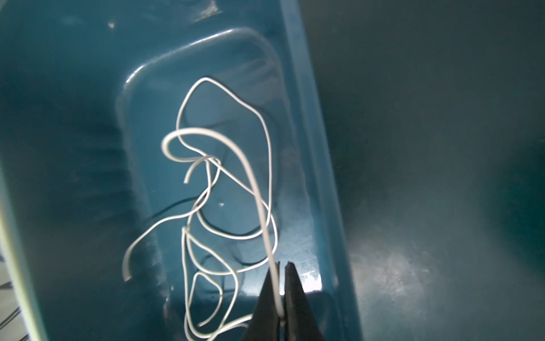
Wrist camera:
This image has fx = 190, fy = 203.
From this vantage point, how far off is the point at (x=128, y=45) in cm? -> 12.5 cm.
Straight-line distance, the point at (x=409, y=286) to the point at (x=70, y=146) in cm? -> 23.3 cm.
How far away from the viewer does the point at (x=70, y=146) sit in cm? -> 12.1 cm.
How far into the scene is the point at (x=409, y=286), counting from the camera in cm? -> 12.4 cm.
Camera-to-point at (x=420, y=79) range in cm? -> 11.4 cm.
the depth at the point at (x=383, y=16) in cm? -> 11.5 cm.
